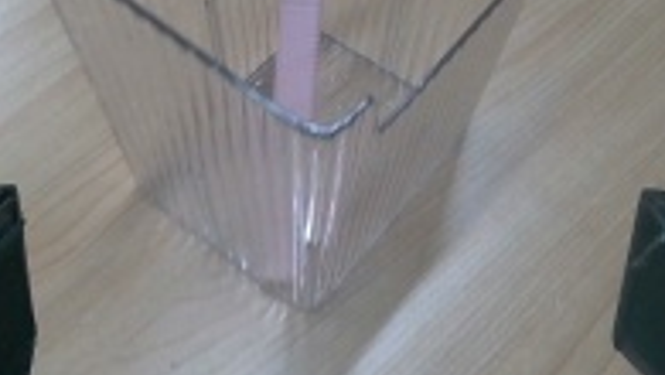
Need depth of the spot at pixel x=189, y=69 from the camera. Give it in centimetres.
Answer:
Around 15.4cm
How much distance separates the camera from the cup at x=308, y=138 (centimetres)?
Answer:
Around 14.7cm
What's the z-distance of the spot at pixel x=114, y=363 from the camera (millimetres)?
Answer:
Around 225mm
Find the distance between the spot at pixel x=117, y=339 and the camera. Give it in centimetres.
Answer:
Around 22.9cm
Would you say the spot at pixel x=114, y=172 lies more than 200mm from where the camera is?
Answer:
Yes
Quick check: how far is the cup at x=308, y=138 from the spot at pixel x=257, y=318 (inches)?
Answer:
Around 4.1in
